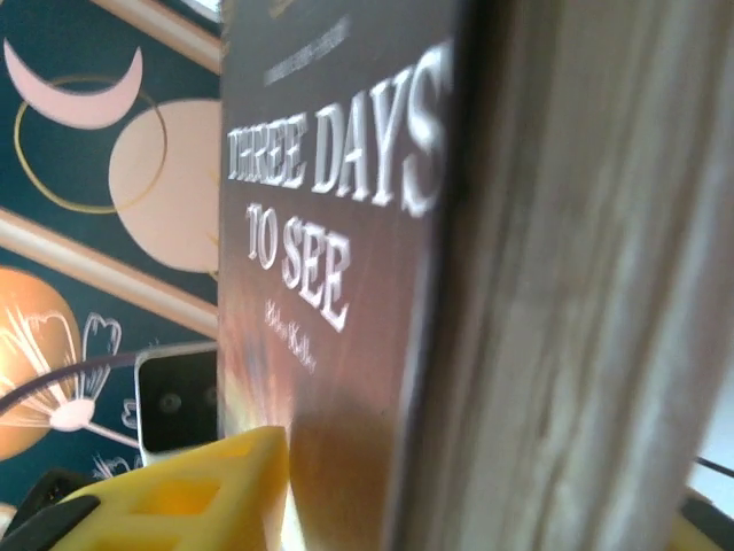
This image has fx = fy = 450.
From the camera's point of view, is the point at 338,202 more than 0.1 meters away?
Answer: no
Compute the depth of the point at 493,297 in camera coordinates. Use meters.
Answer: Depth: 0.048 meters.
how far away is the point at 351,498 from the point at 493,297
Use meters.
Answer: About 0.040 meters.
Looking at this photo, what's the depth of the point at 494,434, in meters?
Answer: The depth is 0.050 meters.
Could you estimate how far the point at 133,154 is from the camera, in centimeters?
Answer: Roughly 62.5 centimeters.
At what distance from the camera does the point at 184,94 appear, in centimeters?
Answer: Maybe 64.5 centimeters.
